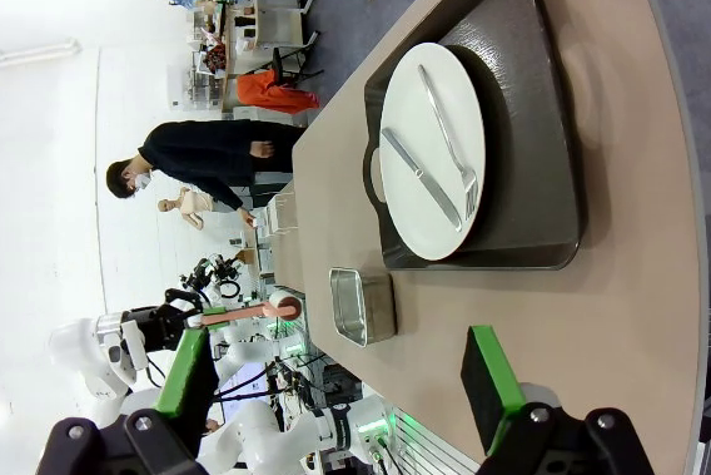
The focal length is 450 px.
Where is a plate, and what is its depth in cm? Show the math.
Pixel: (422, 223)
Edge pixels: (432, 43), (432, 260)
Apparent span = 260 - 43 = 217 px
Real span ≈ 25.6 cm
Distance = focal length × real span / apparent span = 450 × 25.6 / 217 = 53.1 cm
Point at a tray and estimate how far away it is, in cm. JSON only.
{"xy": [488, 18], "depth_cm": 41.8}
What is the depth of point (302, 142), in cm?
122.6
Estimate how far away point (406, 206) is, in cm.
60.4
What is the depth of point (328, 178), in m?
1.01
